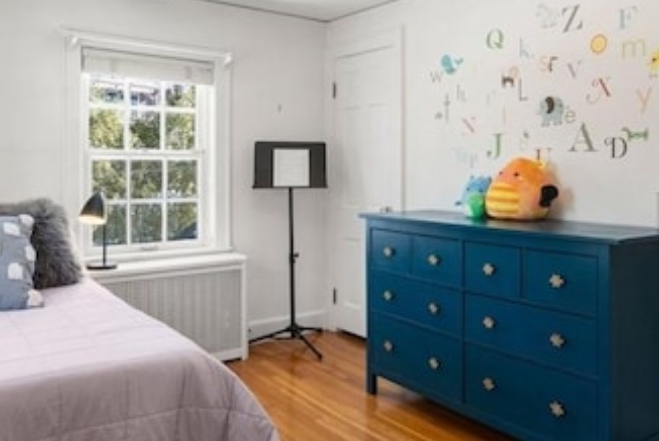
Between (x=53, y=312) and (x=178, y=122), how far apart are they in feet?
6.57

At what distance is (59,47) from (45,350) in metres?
2.30

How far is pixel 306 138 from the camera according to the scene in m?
4.68

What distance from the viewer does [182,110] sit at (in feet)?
14.1

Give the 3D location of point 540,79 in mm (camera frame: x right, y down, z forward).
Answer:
(1042, -693, 2956)

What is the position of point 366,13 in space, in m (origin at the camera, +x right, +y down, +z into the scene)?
(0.27, -1.41, 4.25)

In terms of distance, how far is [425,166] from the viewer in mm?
3801

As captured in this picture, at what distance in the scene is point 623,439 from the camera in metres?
2.24

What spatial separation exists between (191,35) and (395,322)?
7.44ft

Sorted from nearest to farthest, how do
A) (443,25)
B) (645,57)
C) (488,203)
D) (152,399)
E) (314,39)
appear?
1. (152,399)
2. (645,57)
3. (488,203)
4. (443,25)
5. (314,39)

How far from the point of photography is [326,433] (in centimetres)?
299

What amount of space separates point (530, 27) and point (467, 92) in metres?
0.54

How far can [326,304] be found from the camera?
15.8 ft

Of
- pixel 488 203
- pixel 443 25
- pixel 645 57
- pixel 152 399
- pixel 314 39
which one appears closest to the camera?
pixel 152 399

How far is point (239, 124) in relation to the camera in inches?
173

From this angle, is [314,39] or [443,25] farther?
[314,39]

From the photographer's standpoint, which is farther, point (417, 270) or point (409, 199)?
point (409, 199)

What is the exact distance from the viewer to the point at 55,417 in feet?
5.94

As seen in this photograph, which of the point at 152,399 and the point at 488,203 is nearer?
the point at 152,399

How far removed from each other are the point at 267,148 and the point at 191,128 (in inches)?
20.3

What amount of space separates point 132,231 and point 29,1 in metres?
1.42

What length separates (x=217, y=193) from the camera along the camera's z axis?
4.37m

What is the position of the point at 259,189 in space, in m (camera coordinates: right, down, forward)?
(-0.45, -0.22, 4.44)
